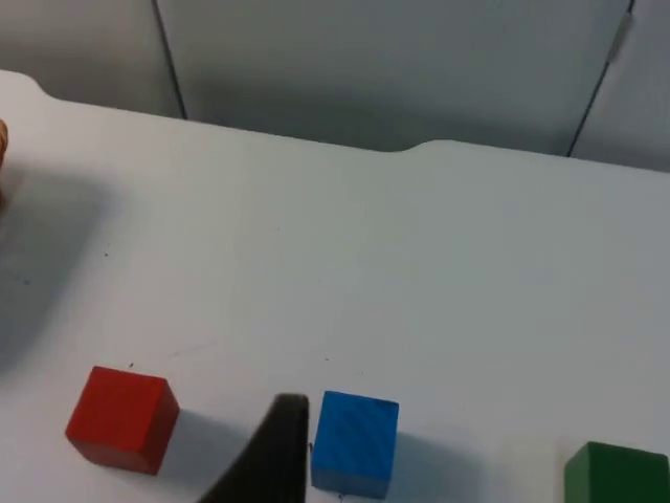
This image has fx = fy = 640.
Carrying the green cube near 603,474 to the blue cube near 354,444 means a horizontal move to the left in the frame.
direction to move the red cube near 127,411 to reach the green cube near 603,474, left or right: right
